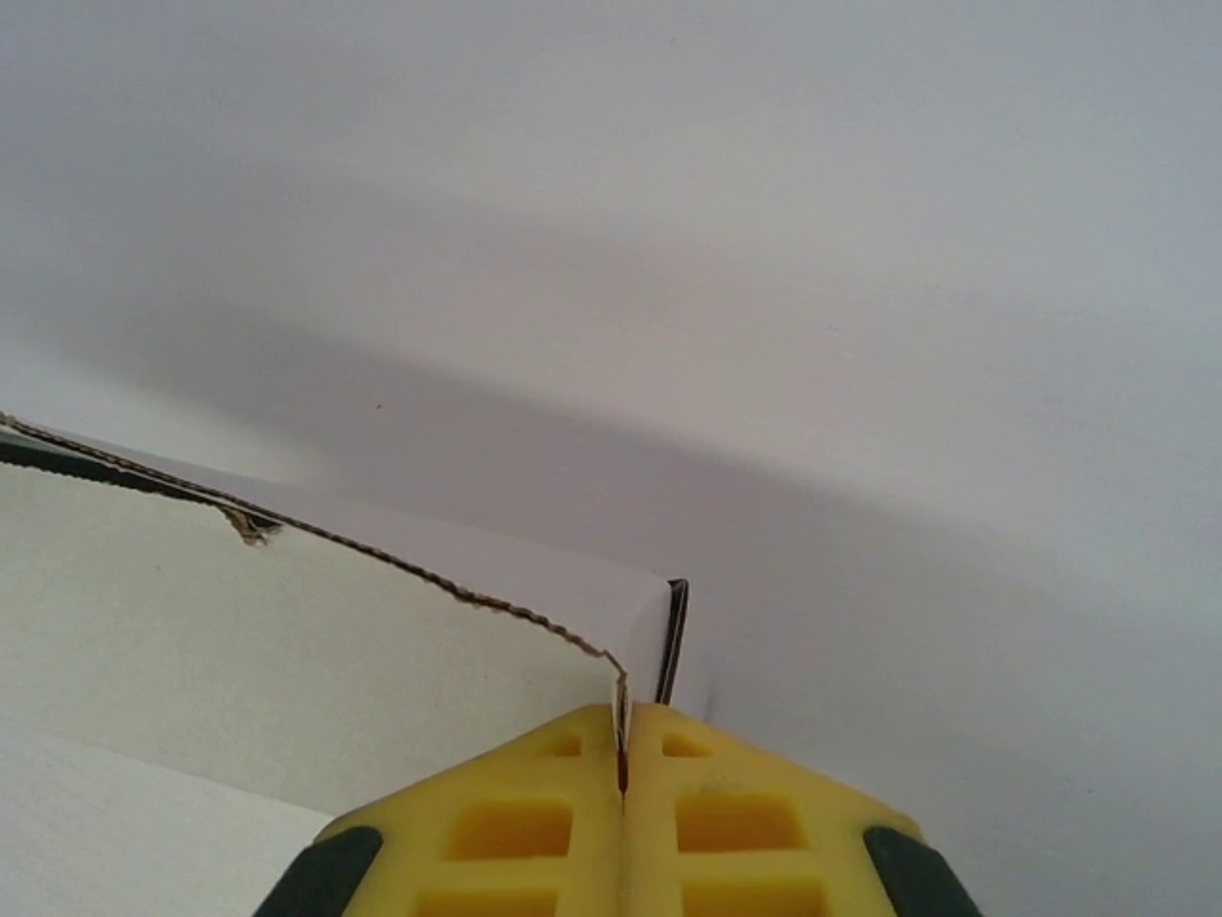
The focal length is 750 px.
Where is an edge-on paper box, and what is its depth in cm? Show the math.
Location: (197, 631)
Edges: (293, 803), (365, 508)
Apparent size = √((365 - 293)² + (803 - 508)²) = 304 px
Actual size ≈ 8.7 cm
Distance from the camera = focal length × actual size / apparent size = 750 × 8.7 / 304 = 21.5 cm
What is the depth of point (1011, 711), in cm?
18.7
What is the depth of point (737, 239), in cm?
26.9
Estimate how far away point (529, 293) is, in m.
0.269
